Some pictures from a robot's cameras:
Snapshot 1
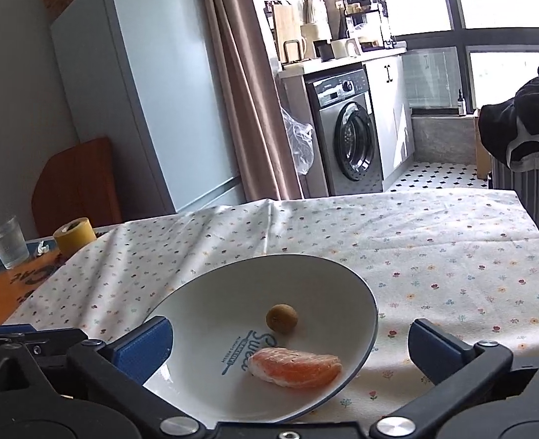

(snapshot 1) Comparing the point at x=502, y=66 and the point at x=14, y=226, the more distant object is the point at x=502, y=66.
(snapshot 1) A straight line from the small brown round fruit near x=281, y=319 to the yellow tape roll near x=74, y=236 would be 49 cm long.
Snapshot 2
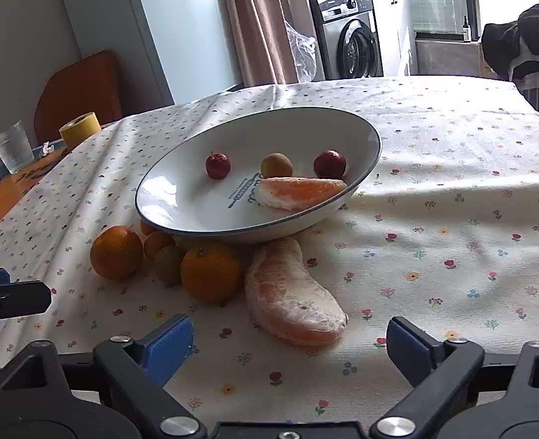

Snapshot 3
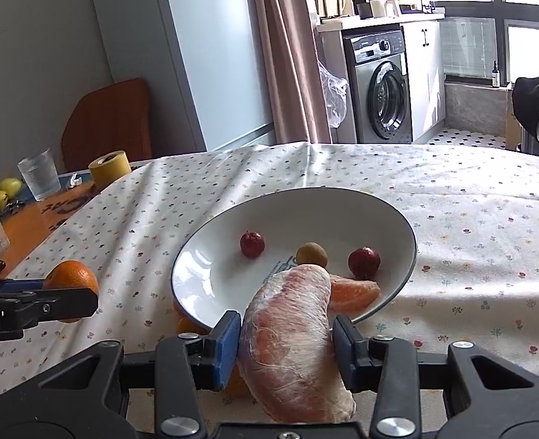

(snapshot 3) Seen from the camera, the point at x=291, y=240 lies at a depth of 37 cm.
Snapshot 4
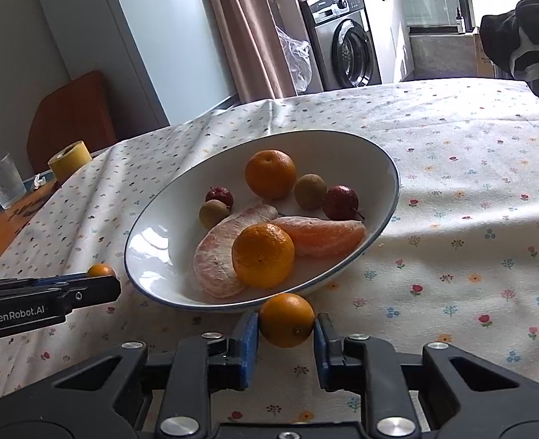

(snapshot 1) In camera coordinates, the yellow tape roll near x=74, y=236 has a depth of 62 cm.
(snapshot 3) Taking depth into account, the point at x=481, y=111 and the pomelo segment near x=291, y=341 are 284 cm apart.
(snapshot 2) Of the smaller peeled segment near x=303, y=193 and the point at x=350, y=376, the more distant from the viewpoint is the smaller peeled segment near x=303, y=193.
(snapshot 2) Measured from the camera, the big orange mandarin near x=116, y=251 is 25 cm away.
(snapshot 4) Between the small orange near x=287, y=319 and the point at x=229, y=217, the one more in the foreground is the small orange near x=287, y=319.
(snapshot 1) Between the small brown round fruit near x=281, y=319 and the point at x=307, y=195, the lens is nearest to the small brown round fruit near x=281, y=319.
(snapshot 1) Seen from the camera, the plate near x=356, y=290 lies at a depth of 30 cm.
